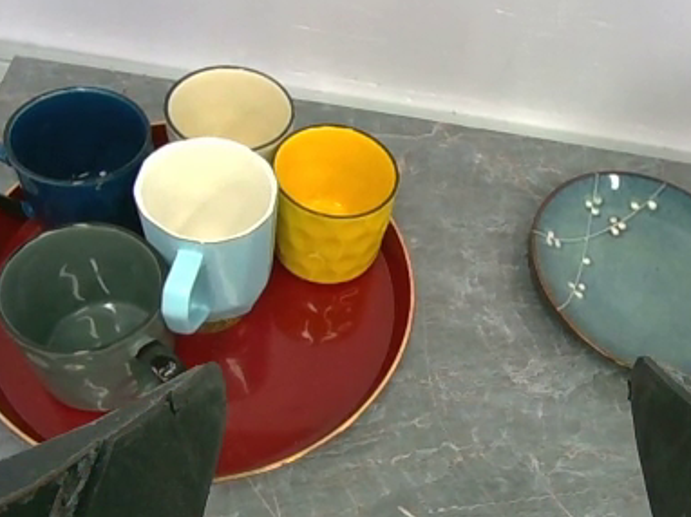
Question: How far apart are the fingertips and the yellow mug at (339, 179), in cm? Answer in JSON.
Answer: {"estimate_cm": 40.4}

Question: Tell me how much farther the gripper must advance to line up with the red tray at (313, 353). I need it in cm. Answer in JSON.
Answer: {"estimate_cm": 20.6}

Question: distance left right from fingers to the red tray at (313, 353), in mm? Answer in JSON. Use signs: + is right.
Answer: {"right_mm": -84}

